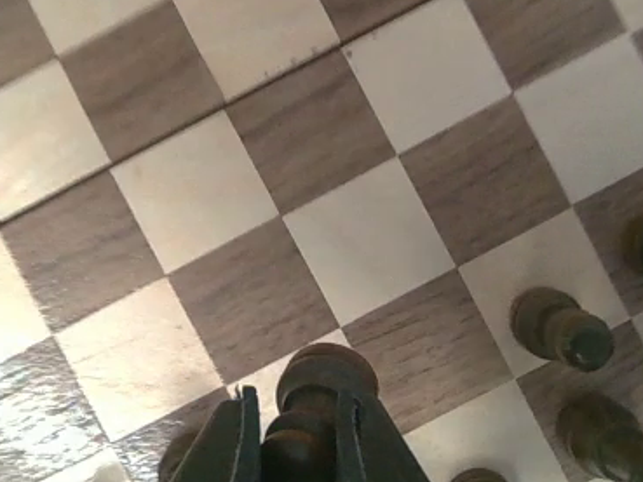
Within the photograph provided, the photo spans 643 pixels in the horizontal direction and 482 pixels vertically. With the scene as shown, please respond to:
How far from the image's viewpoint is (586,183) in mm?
163

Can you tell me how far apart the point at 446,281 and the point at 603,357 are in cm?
3.8

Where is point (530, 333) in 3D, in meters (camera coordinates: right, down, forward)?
(0.046, 0.020, 0.156)

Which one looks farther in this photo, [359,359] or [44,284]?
[44,284]

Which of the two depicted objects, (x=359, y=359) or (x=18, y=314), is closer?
(x=359, y=359)

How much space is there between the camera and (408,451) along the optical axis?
0.245 ft

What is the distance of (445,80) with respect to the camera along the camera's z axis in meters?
0.159

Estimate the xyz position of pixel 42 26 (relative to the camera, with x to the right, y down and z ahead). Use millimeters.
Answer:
(-66, -51, 155)

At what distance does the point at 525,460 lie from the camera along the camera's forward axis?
16.7cm

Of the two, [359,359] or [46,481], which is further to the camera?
[46,481]

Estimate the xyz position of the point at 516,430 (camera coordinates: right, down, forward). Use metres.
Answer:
(0.046, 0.044, 0.167)

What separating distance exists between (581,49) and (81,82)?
118 mm

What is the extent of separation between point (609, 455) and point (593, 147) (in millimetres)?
68

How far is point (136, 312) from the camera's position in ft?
0.526

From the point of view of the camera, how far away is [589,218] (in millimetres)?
163

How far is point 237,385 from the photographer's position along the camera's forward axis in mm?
163

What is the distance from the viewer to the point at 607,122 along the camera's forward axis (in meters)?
0.162

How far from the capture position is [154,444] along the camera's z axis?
16.3 centimetres

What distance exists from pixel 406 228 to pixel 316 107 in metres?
0.035

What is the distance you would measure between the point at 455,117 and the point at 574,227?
38 mm
